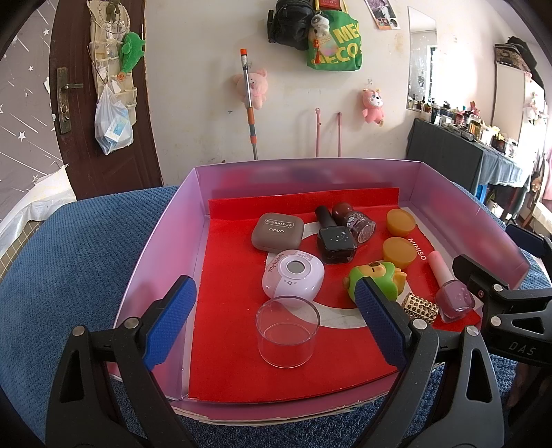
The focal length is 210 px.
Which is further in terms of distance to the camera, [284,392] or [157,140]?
[157,140]

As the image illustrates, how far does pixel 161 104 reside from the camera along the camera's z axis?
3.440 ft

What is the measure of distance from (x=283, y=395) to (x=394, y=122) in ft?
5.29

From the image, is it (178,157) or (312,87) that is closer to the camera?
(312,87)

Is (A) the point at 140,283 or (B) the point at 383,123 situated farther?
(B) the point at 383,123

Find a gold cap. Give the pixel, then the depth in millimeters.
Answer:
[420,305], 126 millimeters

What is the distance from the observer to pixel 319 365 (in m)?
0.12

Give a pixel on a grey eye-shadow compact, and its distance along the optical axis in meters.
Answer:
(277, 230), 0.209 meters

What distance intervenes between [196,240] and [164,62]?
1306 mm

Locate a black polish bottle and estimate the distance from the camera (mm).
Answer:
(335, 240), 195 mm

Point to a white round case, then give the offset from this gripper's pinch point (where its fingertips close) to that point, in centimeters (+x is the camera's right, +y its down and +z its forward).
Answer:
[293, 278], offset (1.5, 0.9, 2.5)

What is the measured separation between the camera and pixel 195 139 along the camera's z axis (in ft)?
3.98

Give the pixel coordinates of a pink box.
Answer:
[161,237]

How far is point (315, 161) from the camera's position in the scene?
23.7cm

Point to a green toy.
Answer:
[377, 278]

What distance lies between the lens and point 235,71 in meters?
0.99

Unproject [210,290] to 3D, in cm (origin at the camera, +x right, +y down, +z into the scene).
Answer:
(-5.5, 6.1, 17.2)

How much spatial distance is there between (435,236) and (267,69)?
1.20 m

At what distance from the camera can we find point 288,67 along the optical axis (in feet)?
3.27

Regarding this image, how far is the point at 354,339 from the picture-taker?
0.13 metres

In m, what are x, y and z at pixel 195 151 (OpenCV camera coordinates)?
(-0.508, -0.441, 1.264)

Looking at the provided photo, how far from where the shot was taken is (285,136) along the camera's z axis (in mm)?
1254

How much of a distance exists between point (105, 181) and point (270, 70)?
1033 mm
